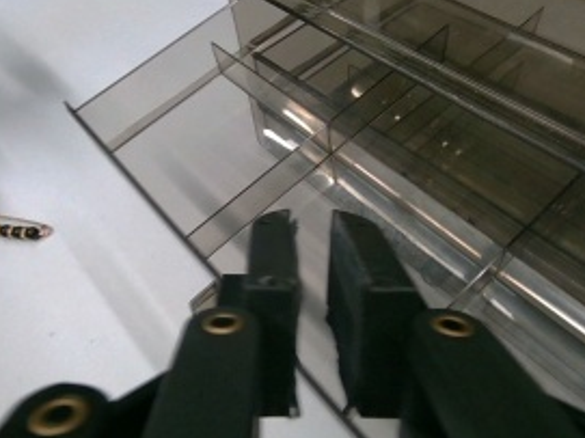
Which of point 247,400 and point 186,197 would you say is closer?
point 247,400

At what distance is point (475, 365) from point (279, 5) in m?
0.161

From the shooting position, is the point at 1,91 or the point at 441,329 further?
the point at 1,91

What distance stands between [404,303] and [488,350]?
0.047ft

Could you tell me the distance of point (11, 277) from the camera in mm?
249

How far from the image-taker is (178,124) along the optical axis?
0.301 meters

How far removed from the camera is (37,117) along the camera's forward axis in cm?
32.1

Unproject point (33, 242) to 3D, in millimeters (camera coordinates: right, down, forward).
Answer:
(-150, 14, 261)

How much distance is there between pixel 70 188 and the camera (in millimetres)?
281

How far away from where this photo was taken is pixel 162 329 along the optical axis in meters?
0.224

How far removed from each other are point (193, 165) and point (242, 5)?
10.8cm

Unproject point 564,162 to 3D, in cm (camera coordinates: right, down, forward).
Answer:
(7.3, -1.5, 13.1)

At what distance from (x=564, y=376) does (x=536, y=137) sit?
11.0 centimetres

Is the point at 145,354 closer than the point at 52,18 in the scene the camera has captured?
Yes

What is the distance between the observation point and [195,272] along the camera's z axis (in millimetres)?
239

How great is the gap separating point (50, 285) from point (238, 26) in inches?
6.51

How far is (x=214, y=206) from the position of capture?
0.860 ft

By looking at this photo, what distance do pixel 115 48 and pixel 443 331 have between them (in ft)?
1.183

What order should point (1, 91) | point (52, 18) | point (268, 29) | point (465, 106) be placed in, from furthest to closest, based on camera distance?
1. point (52, 18)
2. point (1, 91)
3. point (268, 29)
4. point (465, 106)

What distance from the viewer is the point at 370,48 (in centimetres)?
16.3

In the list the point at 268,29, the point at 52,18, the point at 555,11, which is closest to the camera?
the point at 268,29

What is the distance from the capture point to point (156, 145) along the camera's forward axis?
0.293 meters

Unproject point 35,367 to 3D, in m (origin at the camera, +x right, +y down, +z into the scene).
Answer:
(-0.124, 0.072, 0.220)
